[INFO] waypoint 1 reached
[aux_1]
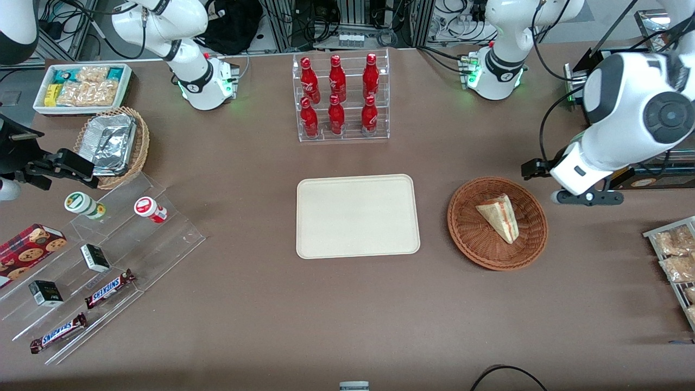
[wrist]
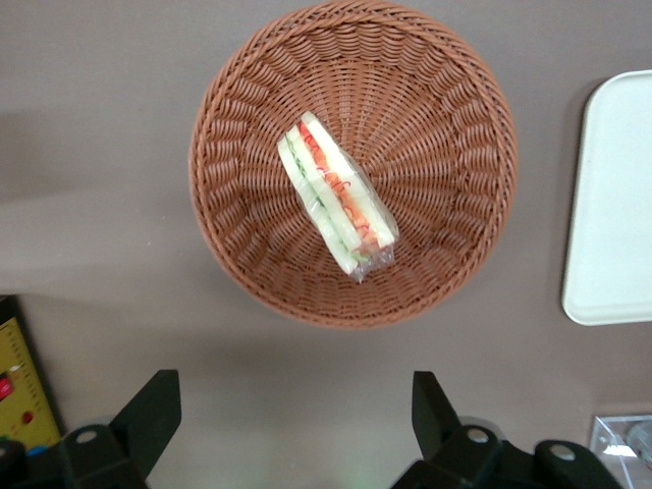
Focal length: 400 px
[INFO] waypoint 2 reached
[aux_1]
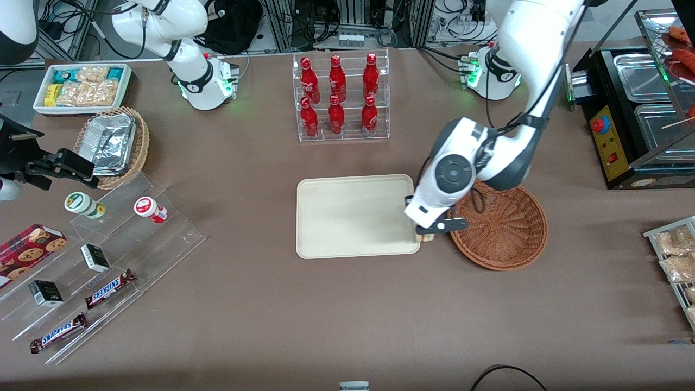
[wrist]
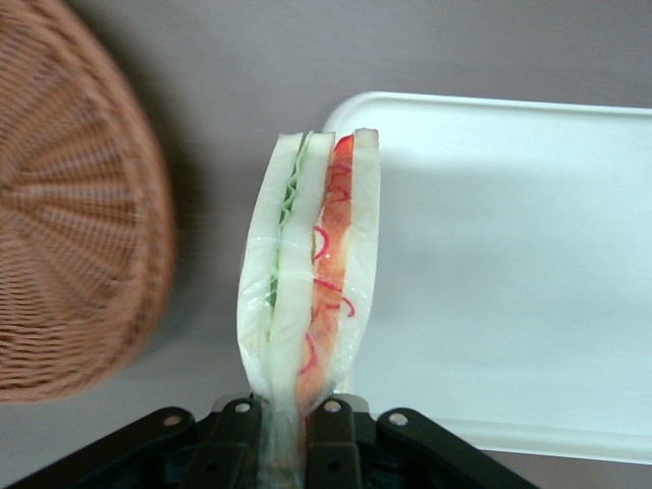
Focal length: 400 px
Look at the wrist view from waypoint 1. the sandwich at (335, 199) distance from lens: 0.314 m
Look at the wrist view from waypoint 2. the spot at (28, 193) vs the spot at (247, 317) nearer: The spot at (247, 317)
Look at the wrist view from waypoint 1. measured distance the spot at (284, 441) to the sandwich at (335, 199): 0.368 m
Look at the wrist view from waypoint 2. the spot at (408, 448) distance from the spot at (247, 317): 0.059 m
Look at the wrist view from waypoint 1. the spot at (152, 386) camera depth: 0.131 m
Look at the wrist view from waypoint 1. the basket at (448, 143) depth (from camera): 0.377 m
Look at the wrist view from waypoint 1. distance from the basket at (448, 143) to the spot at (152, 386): 0.336 m
